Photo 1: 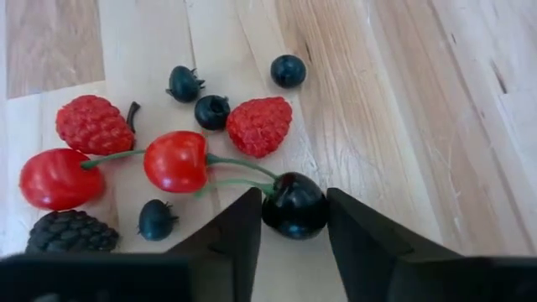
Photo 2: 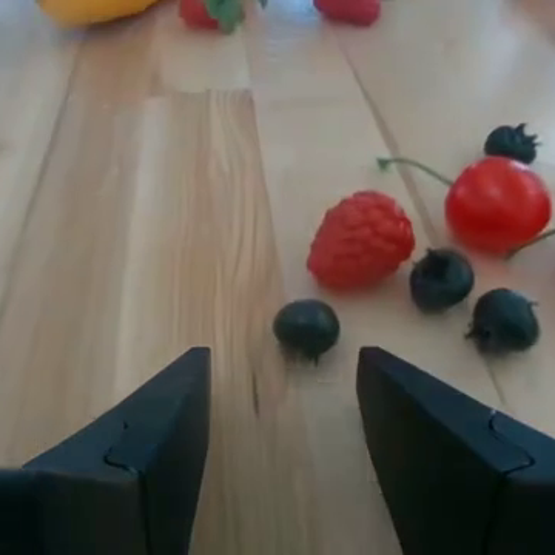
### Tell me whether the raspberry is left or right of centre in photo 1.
left

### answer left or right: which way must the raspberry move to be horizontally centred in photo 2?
left

